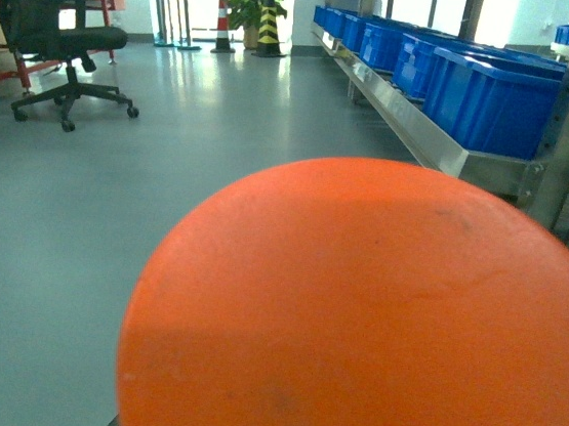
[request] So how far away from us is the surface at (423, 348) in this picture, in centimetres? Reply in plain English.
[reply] Around 6.7 cm.
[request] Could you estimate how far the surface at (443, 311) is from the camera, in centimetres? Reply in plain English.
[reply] Looks like 7.2 cm.
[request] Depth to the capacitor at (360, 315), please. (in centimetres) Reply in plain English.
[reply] Around 7.0 cm.
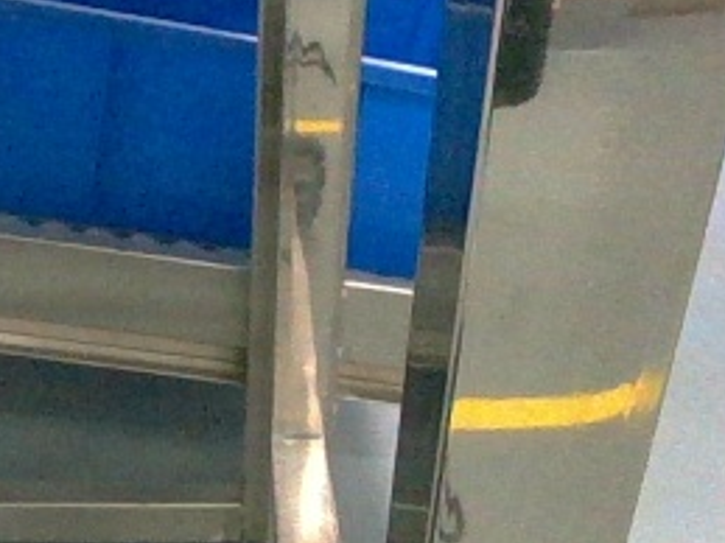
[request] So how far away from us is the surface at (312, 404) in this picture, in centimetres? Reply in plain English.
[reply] Around 78.2 cm.
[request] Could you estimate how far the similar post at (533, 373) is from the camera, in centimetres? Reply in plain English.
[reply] Looks like 20.7 cm.
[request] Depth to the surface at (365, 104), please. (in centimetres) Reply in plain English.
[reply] Around 86.6 cm.
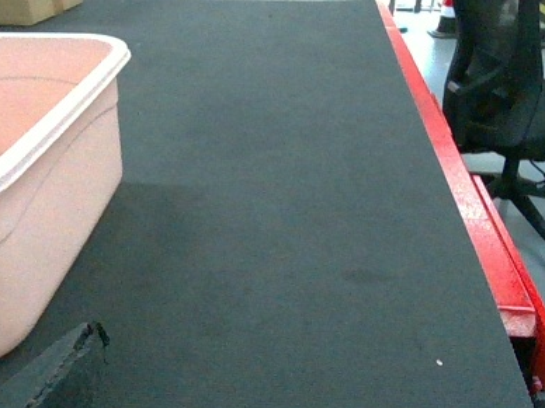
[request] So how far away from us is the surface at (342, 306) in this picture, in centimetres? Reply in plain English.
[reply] Around 43.2 cm.
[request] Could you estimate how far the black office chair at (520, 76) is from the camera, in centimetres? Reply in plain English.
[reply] Looks like 154.0 cm.
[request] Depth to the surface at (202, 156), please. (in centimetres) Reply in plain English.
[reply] Around 66.2 cm.
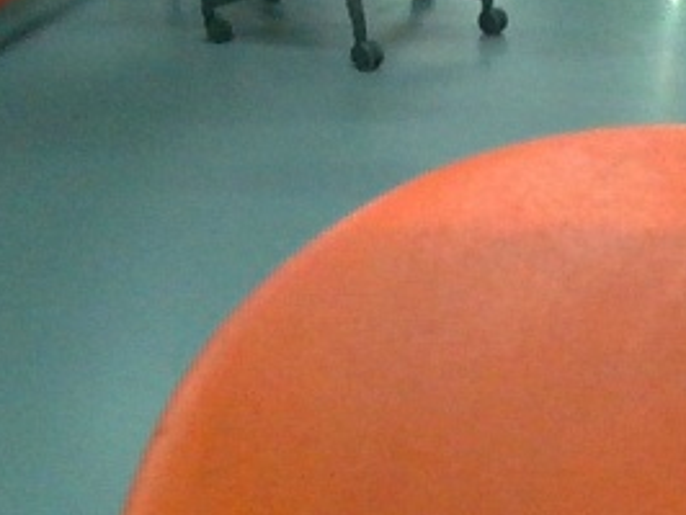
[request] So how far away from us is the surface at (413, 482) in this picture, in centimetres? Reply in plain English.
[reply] Around 7.4 cm.
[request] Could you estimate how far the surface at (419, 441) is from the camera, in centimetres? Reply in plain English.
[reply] Looks like 7.6 cm.
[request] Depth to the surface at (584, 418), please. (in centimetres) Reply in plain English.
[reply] Around 7.5 cm.
